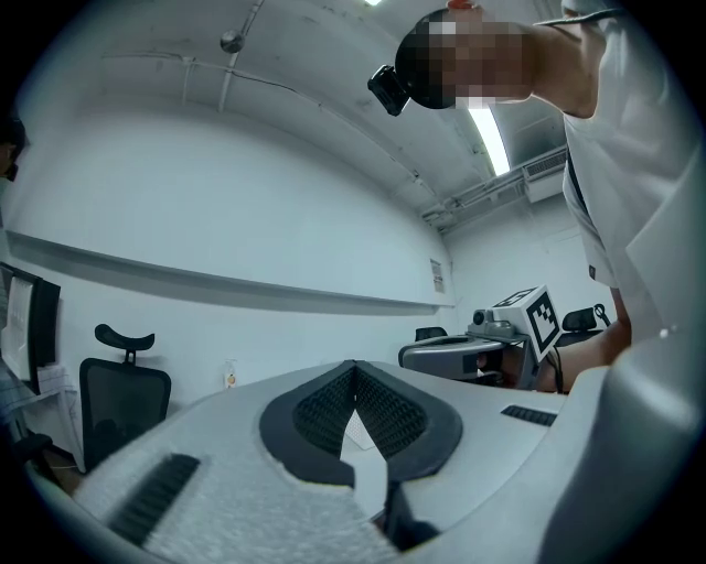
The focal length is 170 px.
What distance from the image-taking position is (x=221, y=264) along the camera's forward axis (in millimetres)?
837

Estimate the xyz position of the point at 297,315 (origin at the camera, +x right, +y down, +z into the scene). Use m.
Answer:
(-0.405, 0.254, 1.210)

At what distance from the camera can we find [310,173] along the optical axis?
1.402 metres

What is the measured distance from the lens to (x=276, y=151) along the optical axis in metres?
1.212

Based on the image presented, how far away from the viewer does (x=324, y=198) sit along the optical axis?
1437 mm

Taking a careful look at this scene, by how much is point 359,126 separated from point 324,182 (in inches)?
28.23

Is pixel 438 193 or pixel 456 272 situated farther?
pixel 456 272

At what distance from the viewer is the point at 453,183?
2.115 m

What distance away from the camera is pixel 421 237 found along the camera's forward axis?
7.967 feet

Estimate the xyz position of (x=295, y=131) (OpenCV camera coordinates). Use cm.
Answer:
(-59.1, -159.0, 136.1)

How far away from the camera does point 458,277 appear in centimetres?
275.1

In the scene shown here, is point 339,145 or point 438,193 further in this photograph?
point 438,193

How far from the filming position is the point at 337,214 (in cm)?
148.3

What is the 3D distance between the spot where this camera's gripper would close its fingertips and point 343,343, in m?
1.363

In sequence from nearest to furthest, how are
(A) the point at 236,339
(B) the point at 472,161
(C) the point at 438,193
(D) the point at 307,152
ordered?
(A) the point at 236,339 < (D) the point at 307,152 < (B) the point at 472,161 < (C) the point at 438,193

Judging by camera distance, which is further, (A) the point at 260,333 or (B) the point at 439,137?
(B) the point at 439,137

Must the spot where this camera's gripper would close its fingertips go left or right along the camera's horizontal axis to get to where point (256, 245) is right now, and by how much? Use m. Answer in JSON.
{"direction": "left", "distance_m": 0.625}

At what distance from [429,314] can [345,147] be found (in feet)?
8.137

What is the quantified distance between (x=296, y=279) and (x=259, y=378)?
2.357 feet

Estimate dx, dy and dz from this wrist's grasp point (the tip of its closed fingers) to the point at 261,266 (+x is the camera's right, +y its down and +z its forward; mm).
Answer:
(-576, -155, 880)

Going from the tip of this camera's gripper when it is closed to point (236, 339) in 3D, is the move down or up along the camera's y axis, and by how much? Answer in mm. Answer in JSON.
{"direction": "down", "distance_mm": 319}

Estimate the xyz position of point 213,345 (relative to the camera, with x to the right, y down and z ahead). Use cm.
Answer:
(-85.0, 39.3, 82.6)

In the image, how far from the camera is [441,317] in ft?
8.161

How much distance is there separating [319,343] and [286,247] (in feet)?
2.524

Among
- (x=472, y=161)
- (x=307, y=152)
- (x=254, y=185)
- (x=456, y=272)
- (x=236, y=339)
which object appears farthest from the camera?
(x=456, y=272)

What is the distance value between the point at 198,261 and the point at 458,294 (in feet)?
11.296

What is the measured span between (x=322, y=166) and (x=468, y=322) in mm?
3147
